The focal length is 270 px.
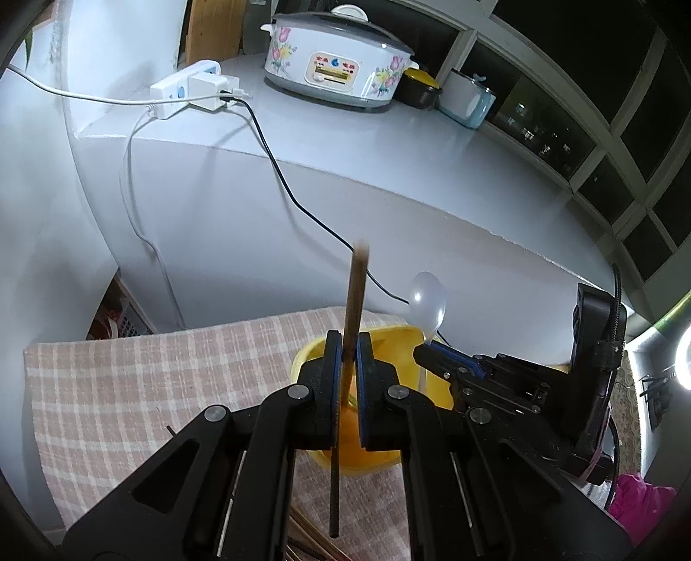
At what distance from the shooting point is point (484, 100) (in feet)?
1.893

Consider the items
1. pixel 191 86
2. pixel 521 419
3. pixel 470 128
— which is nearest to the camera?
pixel 521 419

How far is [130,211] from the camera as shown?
30.4 cm

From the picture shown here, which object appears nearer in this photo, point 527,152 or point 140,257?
point 140,257

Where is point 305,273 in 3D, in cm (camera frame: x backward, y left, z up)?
(-40.4, 6.2, 0.0)

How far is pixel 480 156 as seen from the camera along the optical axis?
0.510m

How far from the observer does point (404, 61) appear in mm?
351

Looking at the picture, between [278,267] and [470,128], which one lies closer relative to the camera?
[278,267]

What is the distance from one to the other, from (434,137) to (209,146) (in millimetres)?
418

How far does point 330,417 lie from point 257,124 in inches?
12.48

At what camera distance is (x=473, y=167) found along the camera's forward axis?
1.427 feet

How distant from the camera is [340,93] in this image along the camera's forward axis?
0.357m

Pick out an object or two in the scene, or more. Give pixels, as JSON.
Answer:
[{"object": "ring light", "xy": [683, 360]}, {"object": "chopstick", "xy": [357, 276]}]

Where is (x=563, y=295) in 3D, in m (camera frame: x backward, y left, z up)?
(-0.409, -0.443, -0.045)

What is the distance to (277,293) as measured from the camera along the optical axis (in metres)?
0.451

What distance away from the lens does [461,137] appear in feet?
1.818

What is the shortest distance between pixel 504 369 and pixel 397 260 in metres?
0.216

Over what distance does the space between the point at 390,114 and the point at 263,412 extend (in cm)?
55.1
